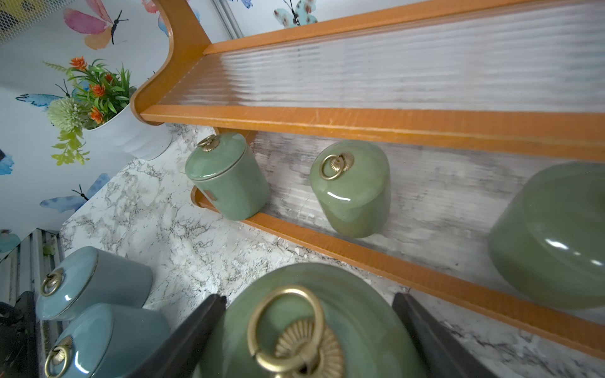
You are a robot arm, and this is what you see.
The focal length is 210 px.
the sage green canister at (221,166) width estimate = 3 in.
